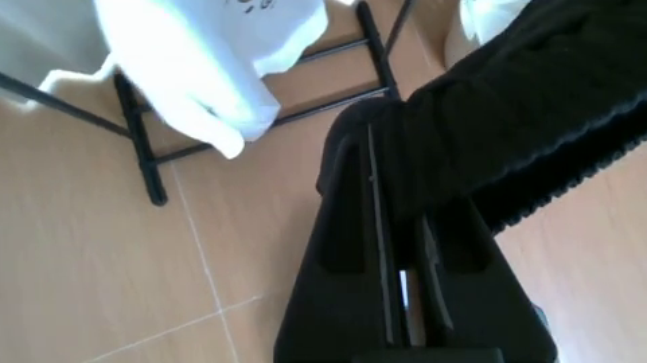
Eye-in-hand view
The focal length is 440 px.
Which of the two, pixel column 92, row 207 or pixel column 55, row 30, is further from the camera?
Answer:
Pixel column 92, row 207.
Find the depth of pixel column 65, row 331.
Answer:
~4.2 ft.
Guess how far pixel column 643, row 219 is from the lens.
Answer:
~4.3 ft.
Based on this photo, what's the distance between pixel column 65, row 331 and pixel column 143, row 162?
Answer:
~1.7 ft.
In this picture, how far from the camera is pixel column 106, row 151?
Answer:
~4.3 ft.
